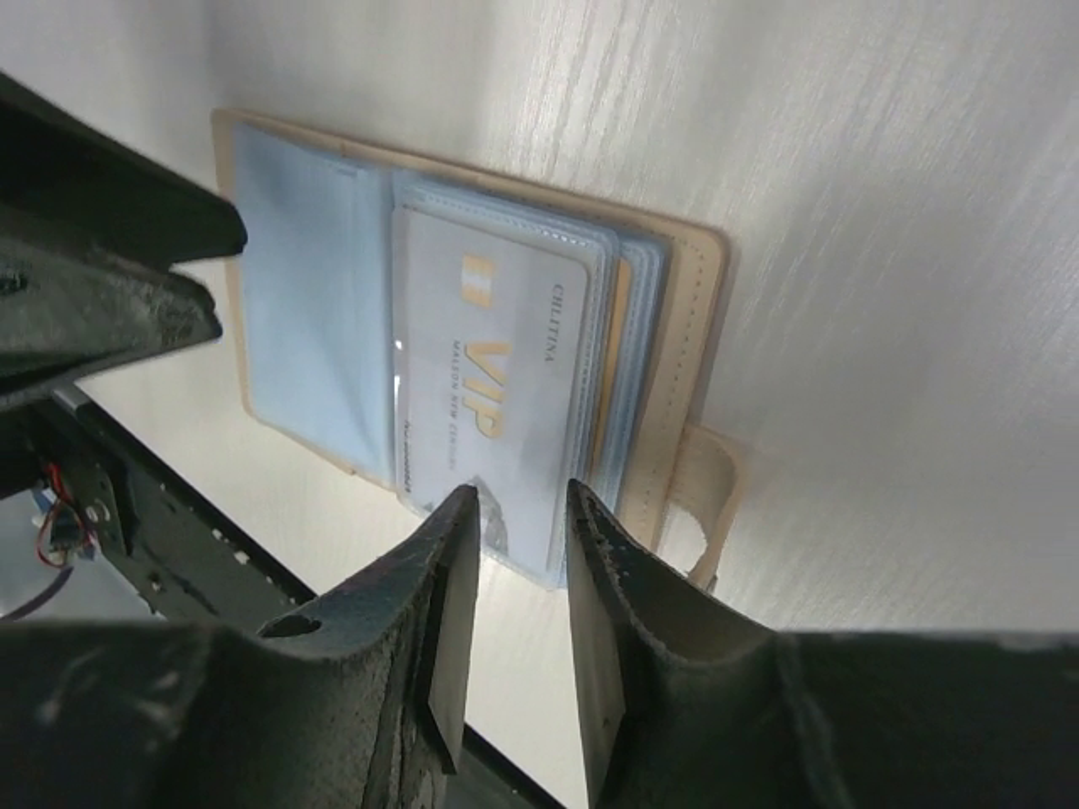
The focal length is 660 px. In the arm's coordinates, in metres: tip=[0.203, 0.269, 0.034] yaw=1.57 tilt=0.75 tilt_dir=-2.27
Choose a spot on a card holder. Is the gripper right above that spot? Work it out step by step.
Card holder: pixel (671, 455)
Going straight down, the gripper lands at: (560, 472)
Offset right in the image ≈ 0.027 m
Offset up in the image ≈ 0.012 m
Image right, in the arm's axes = (cos(yaw), sin(yaw)) = (cos(1.57), sin(1.57)) = (0.001, 1.000)
Image up, in the arm's axes = (-sin(yaw), cos(yaw)) = (-1.000, 0.001)
Move = offset right × image right + offset up × image up = 0.027 × (0.001, 1.000) + 0.012 × (-1.000, 0.001) = (-0.012, 0.027) m
Target = tip + move = (0.203, 0.269) + (-0.012, 0.027) = (0.191, 0.296) m
Length of the move = √((-0.012)² + 0.027²) = 0.030 m
Lined up (within 0.02 m)? 0.030 ≥ 0.02, so no
